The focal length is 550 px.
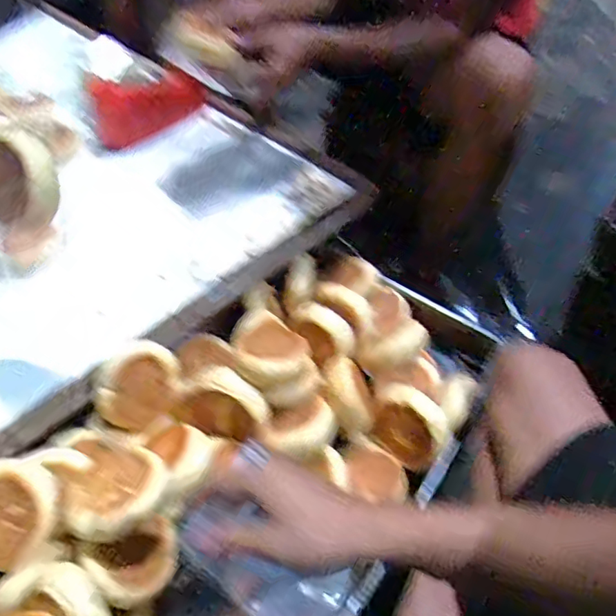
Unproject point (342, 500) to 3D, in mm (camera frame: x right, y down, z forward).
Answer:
(23, 130, 373)

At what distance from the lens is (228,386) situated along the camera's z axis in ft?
2.016

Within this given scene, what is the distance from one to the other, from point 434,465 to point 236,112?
0.716 meters

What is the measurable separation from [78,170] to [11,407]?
1.490ft

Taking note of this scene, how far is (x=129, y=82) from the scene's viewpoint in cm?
93.8

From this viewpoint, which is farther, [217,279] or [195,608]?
[217,279]

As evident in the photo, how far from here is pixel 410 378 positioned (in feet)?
2.378

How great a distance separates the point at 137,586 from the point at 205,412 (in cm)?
18.7

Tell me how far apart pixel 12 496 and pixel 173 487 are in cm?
15.1

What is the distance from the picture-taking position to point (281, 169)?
0.884 m

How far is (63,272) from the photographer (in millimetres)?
759

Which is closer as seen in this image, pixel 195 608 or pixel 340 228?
pixel 195 608

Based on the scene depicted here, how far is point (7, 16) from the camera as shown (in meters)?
1.355

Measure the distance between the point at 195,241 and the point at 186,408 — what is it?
0.254 meters

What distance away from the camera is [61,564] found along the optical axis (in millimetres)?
531

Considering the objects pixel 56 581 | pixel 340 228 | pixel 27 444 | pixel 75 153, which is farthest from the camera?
pixel 75 153

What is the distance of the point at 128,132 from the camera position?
96.4cm

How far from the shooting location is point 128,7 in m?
1.406

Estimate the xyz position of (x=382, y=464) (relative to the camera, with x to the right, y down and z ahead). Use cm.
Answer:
(9.3, 19.4, 68.4)

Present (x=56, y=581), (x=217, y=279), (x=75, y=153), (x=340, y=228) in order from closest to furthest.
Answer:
(x=56, y=581) < (x=217, y=279) < (x=340, y=228) < (x=75, y=153)

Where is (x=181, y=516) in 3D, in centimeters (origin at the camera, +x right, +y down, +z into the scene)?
(-13.2, 21.6, 57.8)

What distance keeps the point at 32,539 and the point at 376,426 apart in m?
0.380

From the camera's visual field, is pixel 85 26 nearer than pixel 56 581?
No
